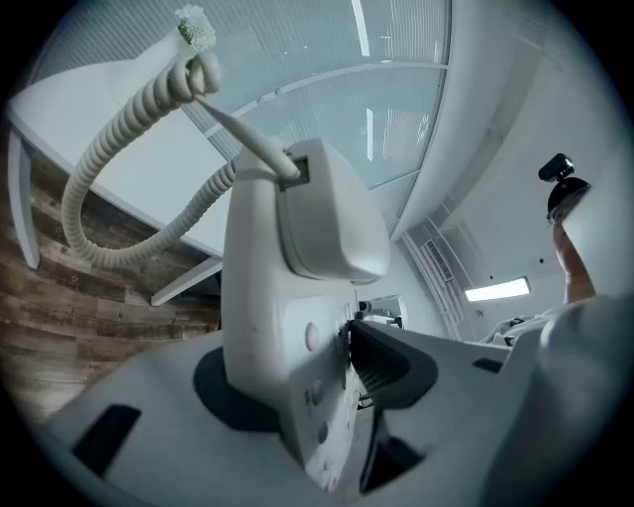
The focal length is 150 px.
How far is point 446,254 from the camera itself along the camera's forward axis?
2.88 m

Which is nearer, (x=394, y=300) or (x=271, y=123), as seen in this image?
(x=394, y=300)

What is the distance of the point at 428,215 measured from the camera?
3.03 meters

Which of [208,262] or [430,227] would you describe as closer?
[208,262]

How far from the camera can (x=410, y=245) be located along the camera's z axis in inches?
130.85

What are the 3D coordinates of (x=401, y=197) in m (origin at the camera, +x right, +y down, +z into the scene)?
(1.168, -0.765, 1.862)

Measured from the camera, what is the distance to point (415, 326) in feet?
9.94

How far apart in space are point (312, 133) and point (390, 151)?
2.467 feet

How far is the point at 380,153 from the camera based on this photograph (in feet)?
3.55

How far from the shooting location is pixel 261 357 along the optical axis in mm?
37

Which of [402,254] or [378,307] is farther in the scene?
[402,254]

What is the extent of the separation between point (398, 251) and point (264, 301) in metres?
4.06

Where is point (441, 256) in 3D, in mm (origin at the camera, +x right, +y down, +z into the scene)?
(2828, 110, 2862)

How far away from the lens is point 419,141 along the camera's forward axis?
104.3 centimetres

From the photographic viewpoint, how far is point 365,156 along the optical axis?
3.478 ft

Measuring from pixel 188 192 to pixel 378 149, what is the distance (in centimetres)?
129.6

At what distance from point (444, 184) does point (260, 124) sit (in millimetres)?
2784

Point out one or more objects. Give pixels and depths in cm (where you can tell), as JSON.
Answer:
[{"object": "coiled cord", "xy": [92, 163]}, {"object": "telephone", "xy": [286, 298], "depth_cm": 4.8}]
